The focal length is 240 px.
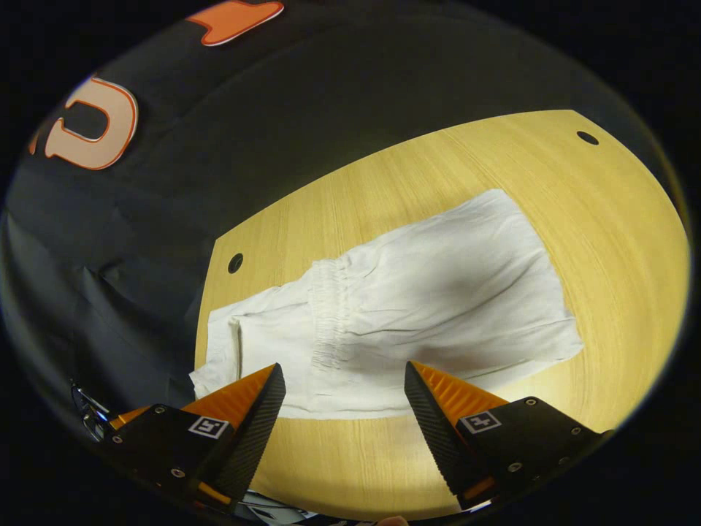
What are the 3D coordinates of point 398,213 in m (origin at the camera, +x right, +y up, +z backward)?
(0.074, 0.085, -0.345)

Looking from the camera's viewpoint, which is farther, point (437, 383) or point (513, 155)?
point (513, 155)

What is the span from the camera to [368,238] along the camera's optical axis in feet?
1.155

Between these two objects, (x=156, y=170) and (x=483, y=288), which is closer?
(x=483, y=288)

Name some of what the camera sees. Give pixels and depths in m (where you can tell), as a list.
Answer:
- gathered waist band (331,314)
- table (615,241)
- trousers (424,299): 0.241 m

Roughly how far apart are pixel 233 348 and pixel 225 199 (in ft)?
1.182

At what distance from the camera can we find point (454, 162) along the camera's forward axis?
33.1 cm

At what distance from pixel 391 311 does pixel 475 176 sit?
0.263 meters

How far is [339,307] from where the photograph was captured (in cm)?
28.7

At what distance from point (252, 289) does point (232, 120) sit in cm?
36.9

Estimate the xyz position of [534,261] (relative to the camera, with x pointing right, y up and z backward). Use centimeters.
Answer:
(19.1, 0.4, -18.7)

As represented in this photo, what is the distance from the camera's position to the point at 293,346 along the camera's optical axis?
30.5 cm

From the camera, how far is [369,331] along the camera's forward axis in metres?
0.253

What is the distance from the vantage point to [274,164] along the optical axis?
0.398m

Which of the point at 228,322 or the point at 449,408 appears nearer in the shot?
the point at 449,408

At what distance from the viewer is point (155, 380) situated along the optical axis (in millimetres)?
422

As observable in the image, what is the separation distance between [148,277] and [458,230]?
825 millimetres

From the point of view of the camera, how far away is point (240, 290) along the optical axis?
466 millimetres
